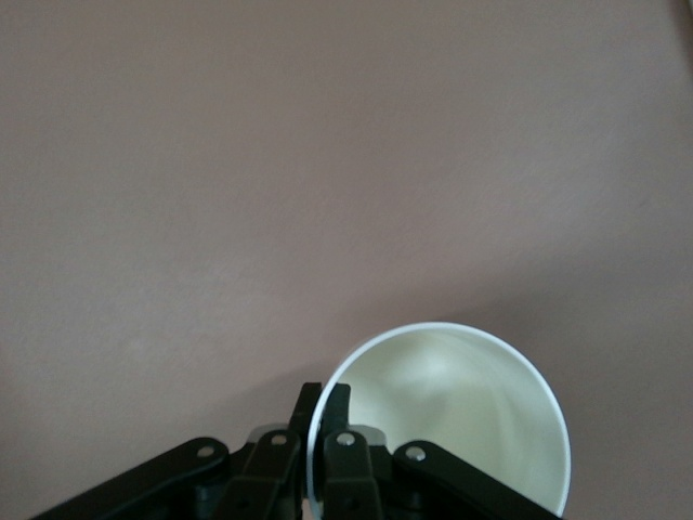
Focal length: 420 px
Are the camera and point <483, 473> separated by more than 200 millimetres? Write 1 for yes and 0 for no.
0
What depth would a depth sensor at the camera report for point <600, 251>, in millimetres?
275 millimetres or so.
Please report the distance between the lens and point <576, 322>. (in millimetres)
Roughly 270 millimetres.
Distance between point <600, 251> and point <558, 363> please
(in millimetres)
Best guess: 79 millimetres.
